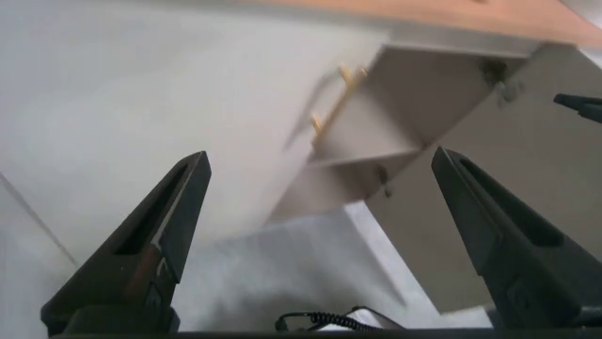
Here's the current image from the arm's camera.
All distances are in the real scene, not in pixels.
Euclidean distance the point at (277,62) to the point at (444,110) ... 21.7 in
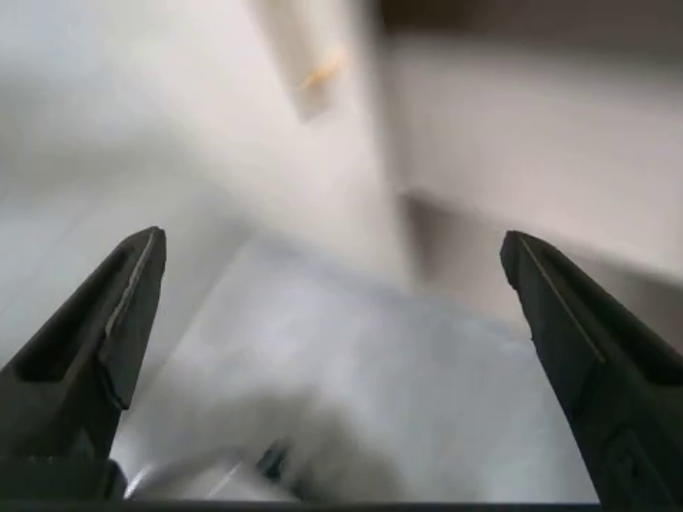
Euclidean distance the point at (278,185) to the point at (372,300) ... 13.7 in
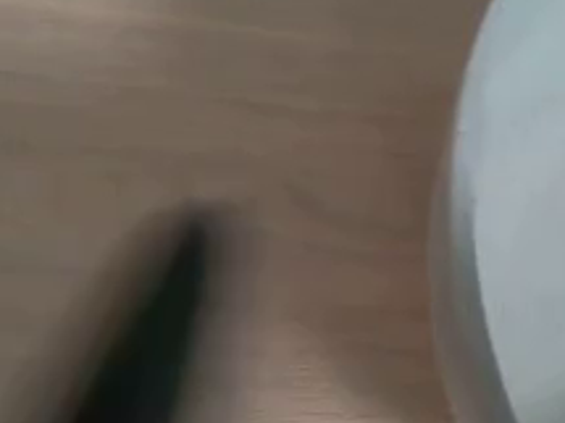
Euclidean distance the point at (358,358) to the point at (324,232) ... 0.9 in
